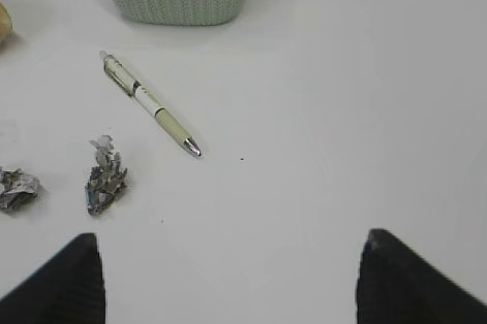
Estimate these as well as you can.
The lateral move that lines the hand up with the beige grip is 4.6 cm left.
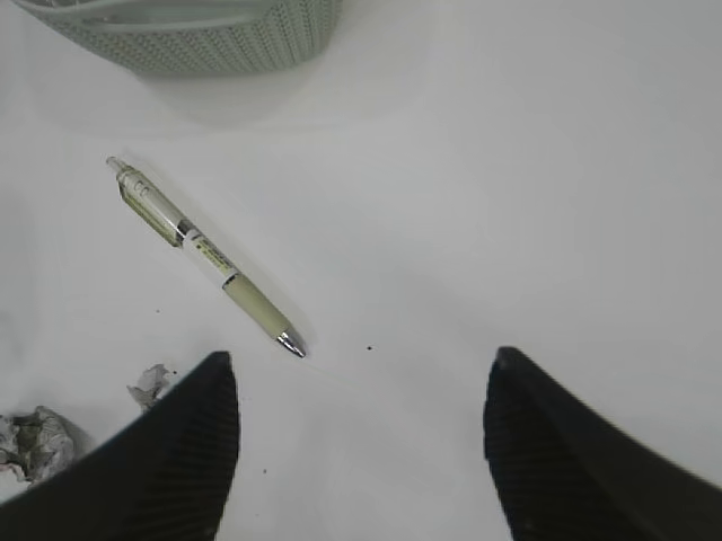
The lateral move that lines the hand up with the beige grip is 5.7 cm left.
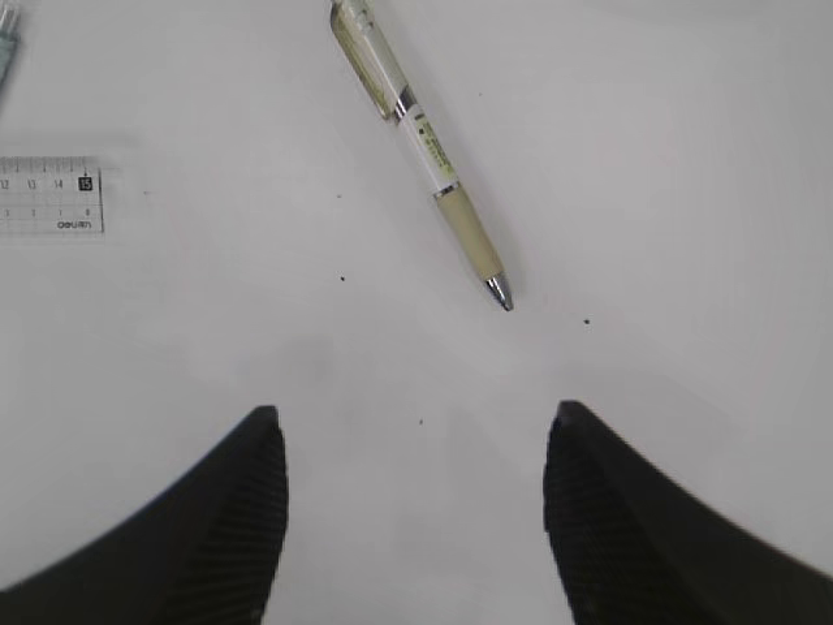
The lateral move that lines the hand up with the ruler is 13.3 cm left.
